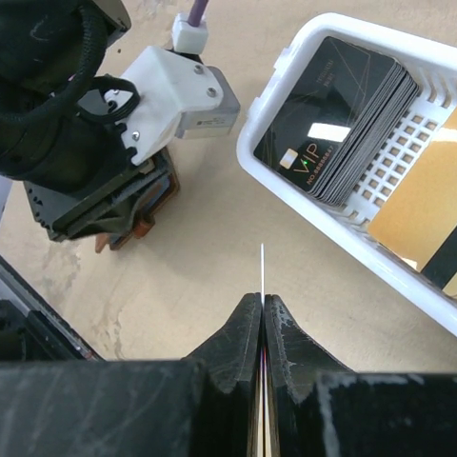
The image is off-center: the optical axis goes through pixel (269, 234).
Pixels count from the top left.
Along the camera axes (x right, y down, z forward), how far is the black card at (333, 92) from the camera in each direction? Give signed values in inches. 1.5, -3.2, 9.4
